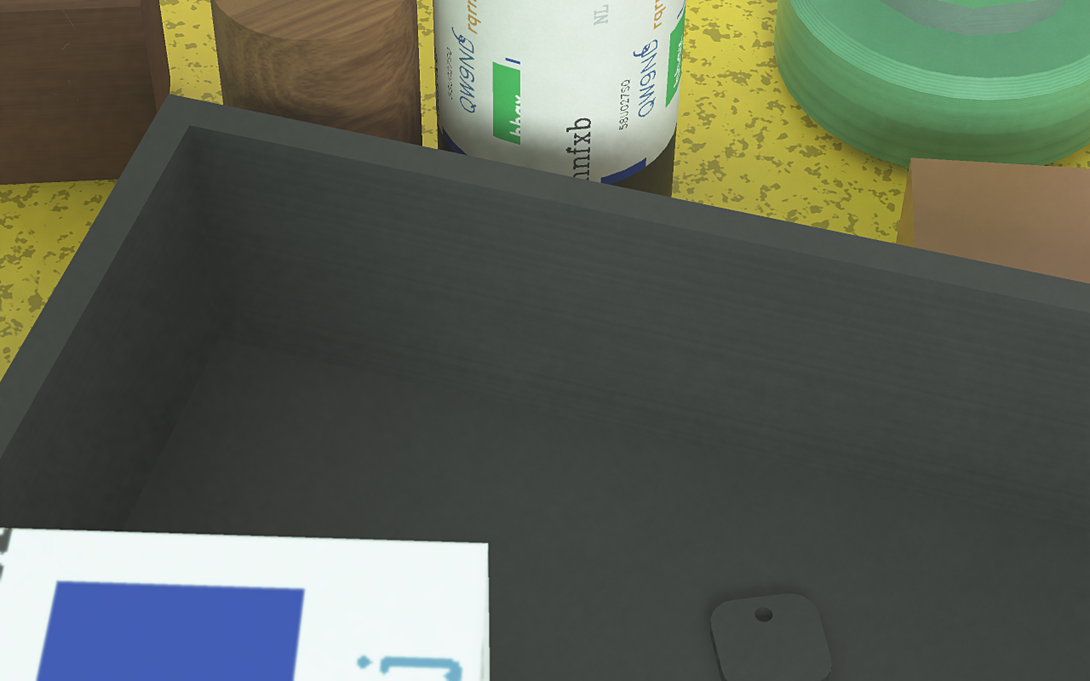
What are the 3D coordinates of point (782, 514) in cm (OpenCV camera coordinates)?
(5.5, 4.1, 54.0)

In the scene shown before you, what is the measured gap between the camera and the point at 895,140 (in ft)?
2.006

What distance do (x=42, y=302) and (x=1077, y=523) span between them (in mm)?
260

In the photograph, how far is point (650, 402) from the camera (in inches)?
21.49

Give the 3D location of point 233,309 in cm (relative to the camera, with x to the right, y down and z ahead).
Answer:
(-7.6, -0.8, 56.4)

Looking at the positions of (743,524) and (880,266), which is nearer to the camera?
(880,266)

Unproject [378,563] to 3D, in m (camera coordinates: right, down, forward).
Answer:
(-0.018, 0.024, 0.254)

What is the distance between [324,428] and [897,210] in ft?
0.542

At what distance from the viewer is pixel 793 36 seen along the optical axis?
62.3cm

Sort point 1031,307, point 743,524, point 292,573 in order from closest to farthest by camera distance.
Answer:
point 292,573
point 1031,307
point 743,524

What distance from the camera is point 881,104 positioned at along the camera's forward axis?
0.605 metres

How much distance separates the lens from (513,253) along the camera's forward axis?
521mm

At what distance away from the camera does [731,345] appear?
20.61 inches

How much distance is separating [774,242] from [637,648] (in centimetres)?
9.5

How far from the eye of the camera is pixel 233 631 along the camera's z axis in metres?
0.247

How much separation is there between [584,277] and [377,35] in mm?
74

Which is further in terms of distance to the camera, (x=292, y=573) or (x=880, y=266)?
(x=880, y=266)

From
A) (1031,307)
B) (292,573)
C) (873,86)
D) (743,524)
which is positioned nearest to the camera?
(292,573)

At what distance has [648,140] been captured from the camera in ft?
1.829

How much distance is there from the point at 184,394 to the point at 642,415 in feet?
0.361

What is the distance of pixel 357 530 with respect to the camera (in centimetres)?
53.5

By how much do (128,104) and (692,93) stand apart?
155mm

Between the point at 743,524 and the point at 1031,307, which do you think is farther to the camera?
the point at 743,524
